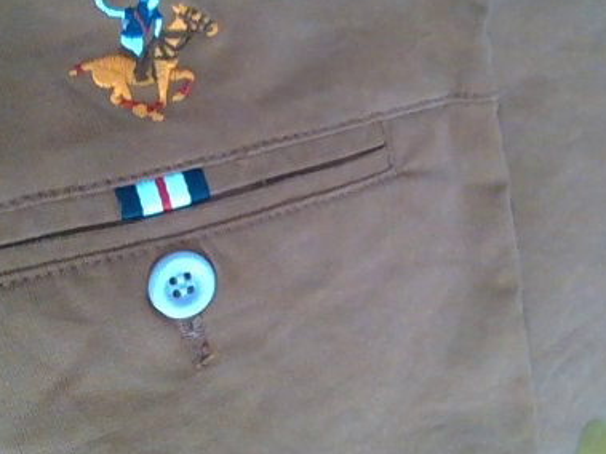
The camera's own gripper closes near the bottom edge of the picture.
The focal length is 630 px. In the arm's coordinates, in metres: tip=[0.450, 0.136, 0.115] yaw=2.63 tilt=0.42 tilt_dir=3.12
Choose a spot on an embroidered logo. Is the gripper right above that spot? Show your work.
Embroidered logo: at (152, 42)
Going straight down, the gripper lands at: (139, 253)
Offset right in the image: about 0.002 m
Offset up in the image: about 0.058 m
Image right, in the arm's axes = (cos(yaw), sin(yaw)) = (cos(2.63), sin(2.63)) = (-0.872, 0.490)
Image up, in the arm's axes = (-sin(yaw), cos(yaw)) = (-0.490, -0.872)
Move = offset right * image right + offset up * image up = 0.002 * (-0.872, 0.490) + 0.058 * (-0.490, -0.872) = (-0.030, -0.050) m
Target = tip + move = (0.450, 0.136) + (-0.030, -0.050) = (0.420, 0.086) m
Length of the move = sqrt((-0.030)^2 + (-0.050)^2) = 0.058 m
Lined up (within 0.02 m)? 0.058 >= 0.02, so no
